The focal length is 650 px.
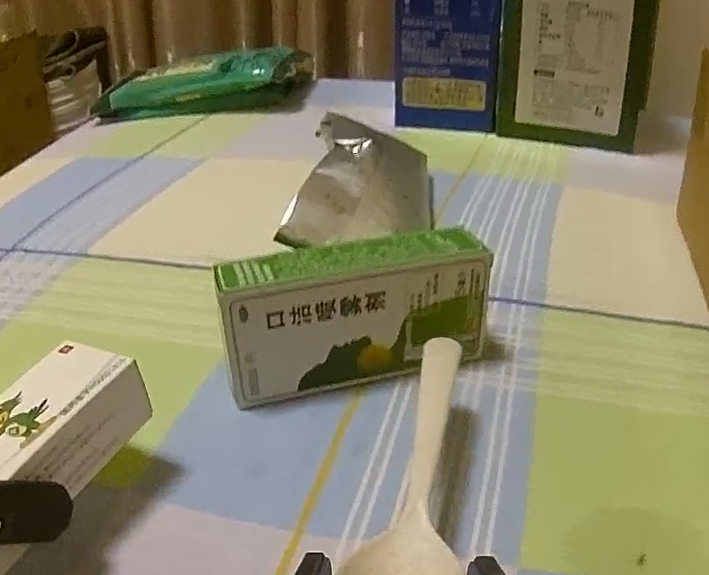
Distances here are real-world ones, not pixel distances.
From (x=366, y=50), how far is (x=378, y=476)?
1.389m

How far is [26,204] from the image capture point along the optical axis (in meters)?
0.495

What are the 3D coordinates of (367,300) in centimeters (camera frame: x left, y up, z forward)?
(-0.5, -0.5, 26.4)

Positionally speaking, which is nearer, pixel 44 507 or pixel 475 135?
pixel 44 507

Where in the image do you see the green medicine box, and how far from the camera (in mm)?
[353, 321], 266 mm

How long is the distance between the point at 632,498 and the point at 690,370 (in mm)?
97

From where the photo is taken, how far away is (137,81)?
26.03 inches

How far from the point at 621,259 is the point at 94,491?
0.314 metres

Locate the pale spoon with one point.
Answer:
[414, 527]

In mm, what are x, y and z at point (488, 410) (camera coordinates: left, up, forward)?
(-55, -50, 265)

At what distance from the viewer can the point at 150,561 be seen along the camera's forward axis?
200 millimetres

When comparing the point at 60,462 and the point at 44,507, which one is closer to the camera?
the point at 44,507

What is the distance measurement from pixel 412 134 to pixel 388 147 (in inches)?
7.14

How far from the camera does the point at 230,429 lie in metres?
0.259

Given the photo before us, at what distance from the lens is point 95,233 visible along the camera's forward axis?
43.6 cm

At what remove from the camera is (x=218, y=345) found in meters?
0.313

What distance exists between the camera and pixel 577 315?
327 millimetres

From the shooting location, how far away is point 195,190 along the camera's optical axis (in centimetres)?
48.5

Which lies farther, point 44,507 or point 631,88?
point 631,88
